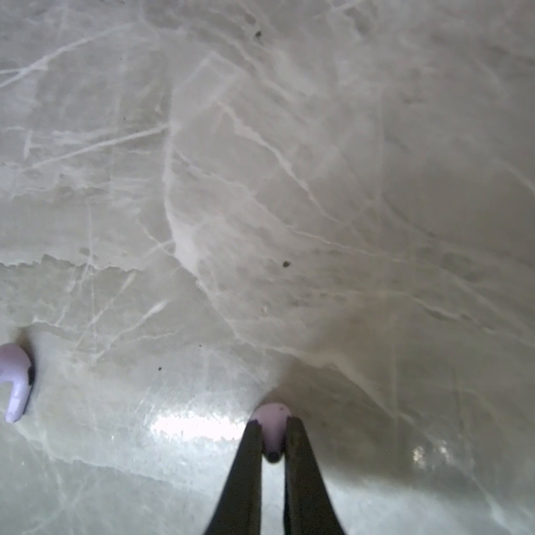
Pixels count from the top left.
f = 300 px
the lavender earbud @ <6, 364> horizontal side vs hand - Left.
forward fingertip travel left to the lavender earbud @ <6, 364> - 0.028 m.
